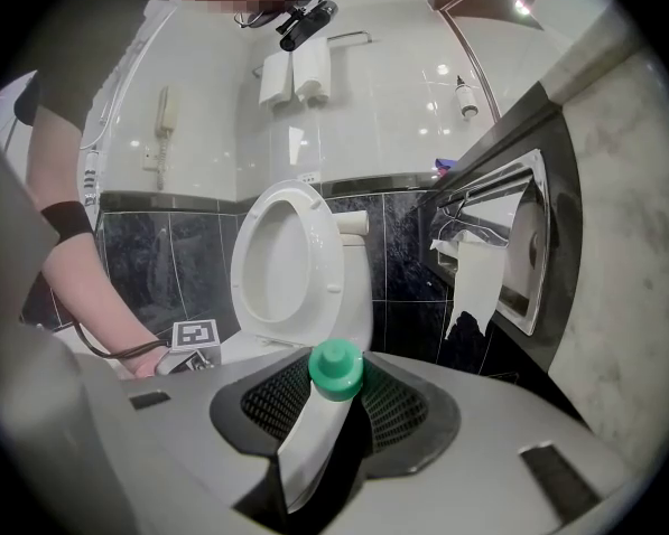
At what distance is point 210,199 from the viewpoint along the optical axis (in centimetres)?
60.5

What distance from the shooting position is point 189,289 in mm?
535

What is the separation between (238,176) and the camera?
2.354ft

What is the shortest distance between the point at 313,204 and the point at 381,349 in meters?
0.638

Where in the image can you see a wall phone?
[167, 114]

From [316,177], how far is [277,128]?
1.099 feet

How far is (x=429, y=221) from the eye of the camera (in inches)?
16.84

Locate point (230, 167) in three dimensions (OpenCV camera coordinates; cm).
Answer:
(-51.6, -48.8, 68.2)

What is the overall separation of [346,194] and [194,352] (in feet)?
2.013

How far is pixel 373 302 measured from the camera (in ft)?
2.125

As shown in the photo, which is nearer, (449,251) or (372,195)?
(449,251)

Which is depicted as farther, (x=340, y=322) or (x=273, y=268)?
(x=273, y=268)

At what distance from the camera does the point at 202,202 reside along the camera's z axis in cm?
57.0

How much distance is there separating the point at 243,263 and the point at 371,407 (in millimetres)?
457

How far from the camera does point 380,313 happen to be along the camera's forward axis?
2.130 ft

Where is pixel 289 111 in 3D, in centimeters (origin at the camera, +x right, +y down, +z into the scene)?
(-20.7, -70.0, 57.9)

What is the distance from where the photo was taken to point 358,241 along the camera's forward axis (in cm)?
52.2

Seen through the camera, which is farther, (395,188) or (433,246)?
(395,188)
